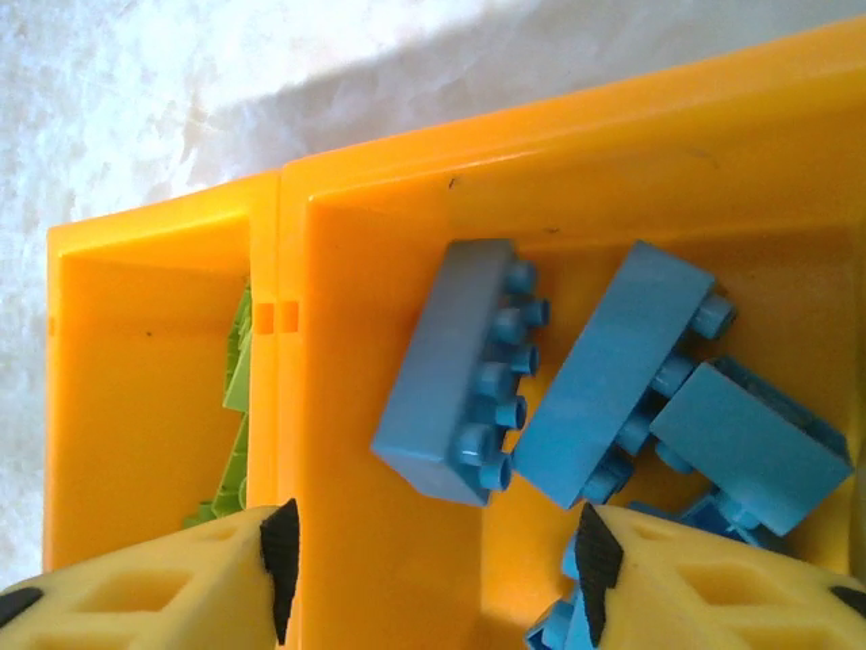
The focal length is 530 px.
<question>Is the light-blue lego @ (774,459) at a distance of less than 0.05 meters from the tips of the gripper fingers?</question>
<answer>no</answer>
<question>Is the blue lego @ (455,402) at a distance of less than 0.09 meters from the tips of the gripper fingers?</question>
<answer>yes</answer>
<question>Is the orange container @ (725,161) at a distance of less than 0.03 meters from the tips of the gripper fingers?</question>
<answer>no</answer>
